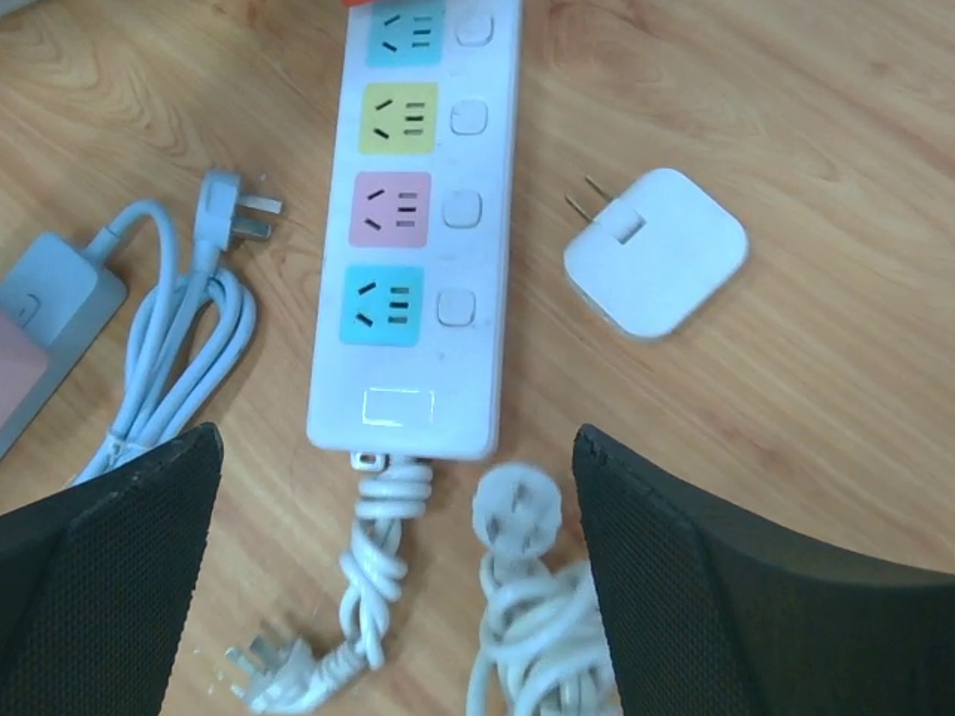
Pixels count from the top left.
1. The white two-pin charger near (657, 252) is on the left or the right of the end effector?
Right.
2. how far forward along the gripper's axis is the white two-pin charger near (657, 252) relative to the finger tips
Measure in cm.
12.3 cm.
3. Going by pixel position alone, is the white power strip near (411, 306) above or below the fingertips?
Above.
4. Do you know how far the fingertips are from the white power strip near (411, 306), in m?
0.125 m.
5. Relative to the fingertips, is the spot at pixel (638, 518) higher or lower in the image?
Lower.
